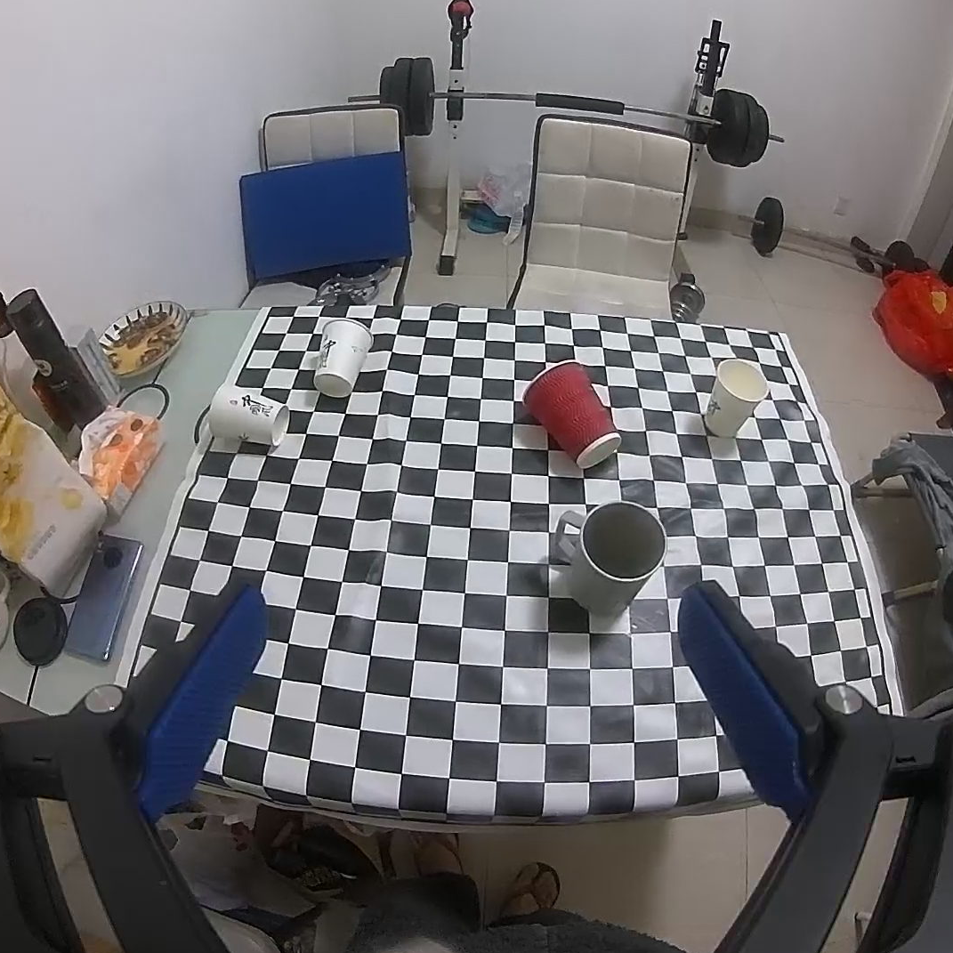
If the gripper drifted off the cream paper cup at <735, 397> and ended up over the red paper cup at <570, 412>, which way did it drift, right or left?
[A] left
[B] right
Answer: A
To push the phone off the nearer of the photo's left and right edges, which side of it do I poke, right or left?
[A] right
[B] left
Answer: A
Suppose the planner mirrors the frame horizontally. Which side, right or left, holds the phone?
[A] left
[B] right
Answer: B
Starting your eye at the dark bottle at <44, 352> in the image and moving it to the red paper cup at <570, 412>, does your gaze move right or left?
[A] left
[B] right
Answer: B
